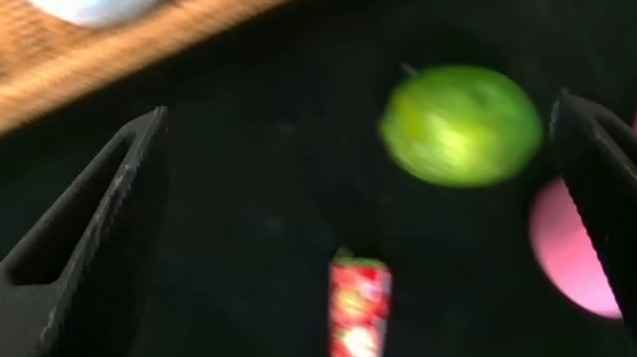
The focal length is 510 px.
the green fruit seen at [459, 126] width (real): 9 cm
